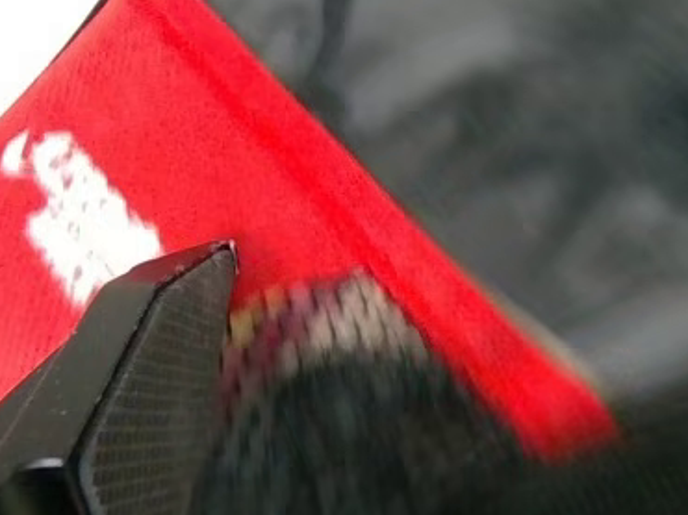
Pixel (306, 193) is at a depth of 11.2 centimetres.
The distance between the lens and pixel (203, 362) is 9.1 centimetres.
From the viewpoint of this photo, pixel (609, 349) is 9.4 centimetres away.
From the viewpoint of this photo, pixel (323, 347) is 10.0 centimetres away.
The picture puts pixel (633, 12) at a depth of 10.5 centimetres.
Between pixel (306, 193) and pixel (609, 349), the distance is 4.9 centimetres.
